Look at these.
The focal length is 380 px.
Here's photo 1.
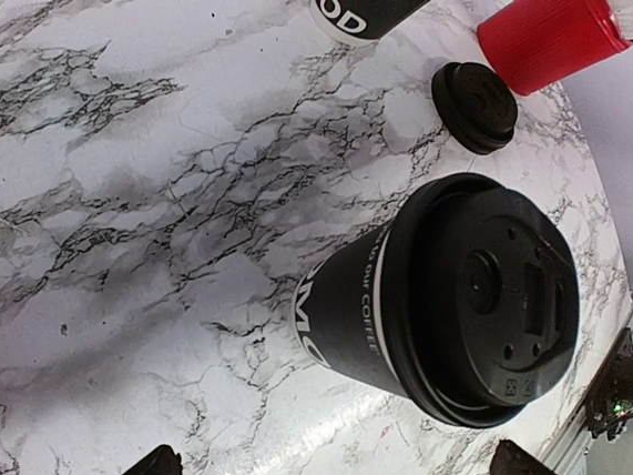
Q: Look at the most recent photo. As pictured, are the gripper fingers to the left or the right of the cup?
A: left
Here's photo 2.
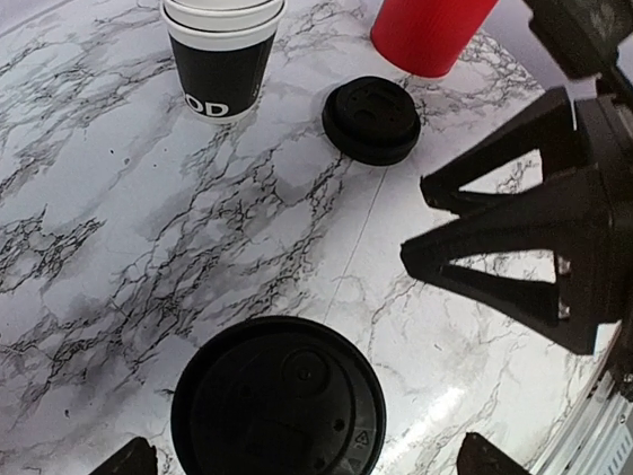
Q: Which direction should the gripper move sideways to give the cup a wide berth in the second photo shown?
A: right
